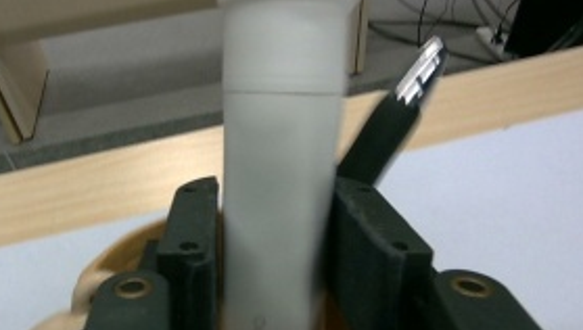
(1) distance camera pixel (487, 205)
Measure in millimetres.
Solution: 241 millimetres
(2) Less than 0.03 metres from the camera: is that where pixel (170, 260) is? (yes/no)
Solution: no
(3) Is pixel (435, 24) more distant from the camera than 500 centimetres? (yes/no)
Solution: no
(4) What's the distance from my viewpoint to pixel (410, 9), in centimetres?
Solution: 200.2 centimetres
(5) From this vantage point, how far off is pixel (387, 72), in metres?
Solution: 1.692 metres
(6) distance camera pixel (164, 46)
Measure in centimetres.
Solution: 200.0 centimetres
